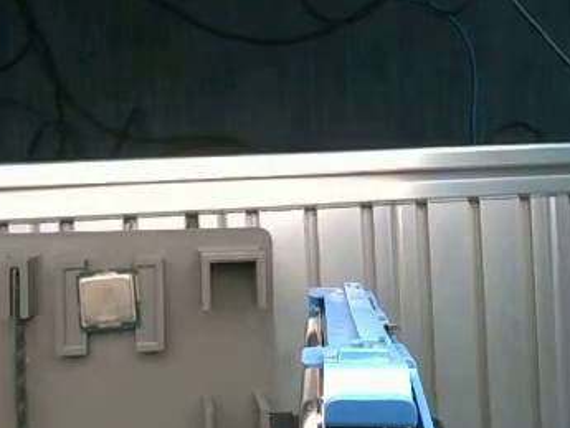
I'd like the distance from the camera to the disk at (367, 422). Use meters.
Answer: 0.121
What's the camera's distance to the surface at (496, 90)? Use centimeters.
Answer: 135.3
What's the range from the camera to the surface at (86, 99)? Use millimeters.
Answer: 1244
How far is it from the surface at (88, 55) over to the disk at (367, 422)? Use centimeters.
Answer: 123.4
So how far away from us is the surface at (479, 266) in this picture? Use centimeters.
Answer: 46.4
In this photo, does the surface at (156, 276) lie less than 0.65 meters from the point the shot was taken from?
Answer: yep
